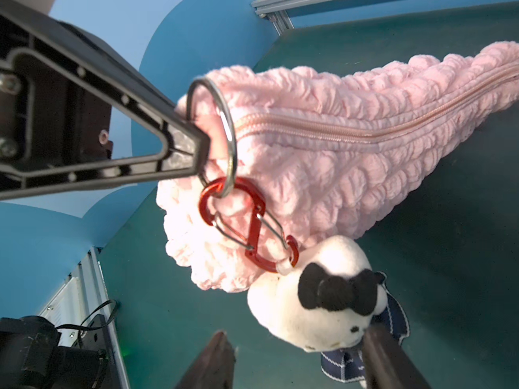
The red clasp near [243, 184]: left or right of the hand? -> The answer is left.
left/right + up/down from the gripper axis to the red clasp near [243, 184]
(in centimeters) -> It's 2.1 centimeters to the left and 4.0 centimeters up.
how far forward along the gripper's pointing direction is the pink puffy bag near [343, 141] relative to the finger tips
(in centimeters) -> 8.2 centimeters forward.
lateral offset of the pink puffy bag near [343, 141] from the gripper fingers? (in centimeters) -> Approximately 2.9 centimeters to the right.
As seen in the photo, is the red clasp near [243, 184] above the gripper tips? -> Yes.
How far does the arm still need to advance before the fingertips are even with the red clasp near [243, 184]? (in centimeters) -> Approximately 4.8 centimeters.
